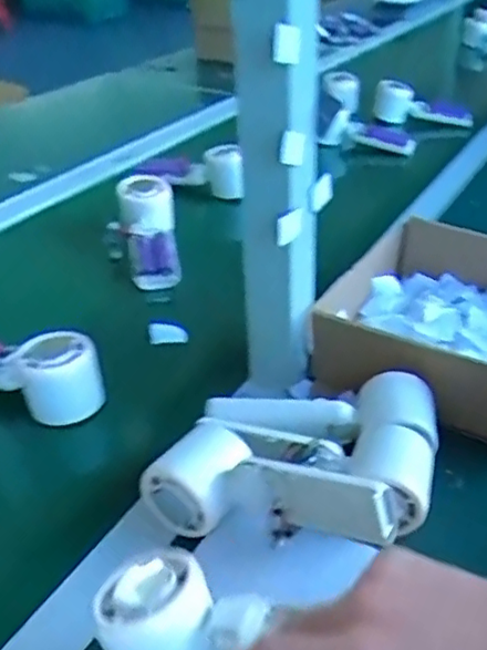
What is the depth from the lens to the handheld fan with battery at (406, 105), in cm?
126.8
